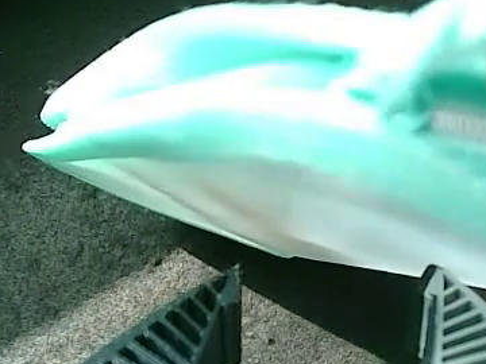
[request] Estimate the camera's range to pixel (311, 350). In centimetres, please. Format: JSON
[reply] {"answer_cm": 27.8}
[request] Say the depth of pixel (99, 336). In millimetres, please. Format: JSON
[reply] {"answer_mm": 296}
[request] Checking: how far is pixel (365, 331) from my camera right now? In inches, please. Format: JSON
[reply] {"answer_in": 10.9}
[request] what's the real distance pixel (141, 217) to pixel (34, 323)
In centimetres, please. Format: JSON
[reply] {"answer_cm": 7.1}
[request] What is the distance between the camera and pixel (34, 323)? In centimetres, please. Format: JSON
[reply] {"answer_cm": 30.5}
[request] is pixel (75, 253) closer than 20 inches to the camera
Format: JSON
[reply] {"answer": true}
